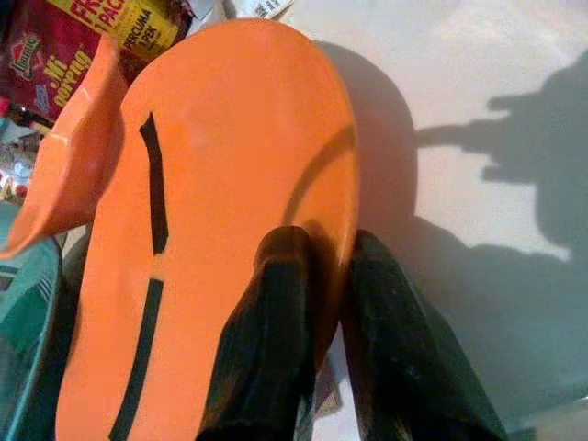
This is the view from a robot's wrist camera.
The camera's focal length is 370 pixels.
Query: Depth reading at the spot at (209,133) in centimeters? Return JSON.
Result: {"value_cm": 16.7}
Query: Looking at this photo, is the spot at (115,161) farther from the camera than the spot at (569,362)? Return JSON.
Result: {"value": true}
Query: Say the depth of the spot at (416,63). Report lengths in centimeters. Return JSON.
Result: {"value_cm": 12.2}
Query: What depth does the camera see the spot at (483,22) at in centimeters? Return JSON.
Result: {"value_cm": 11.0}
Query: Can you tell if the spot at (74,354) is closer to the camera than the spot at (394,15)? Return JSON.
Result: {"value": false}
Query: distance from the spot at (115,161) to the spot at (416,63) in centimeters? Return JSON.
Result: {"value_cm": 19.3}
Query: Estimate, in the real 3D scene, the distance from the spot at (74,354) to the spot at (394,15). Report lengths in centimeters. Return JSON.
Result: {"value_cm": 23.6}
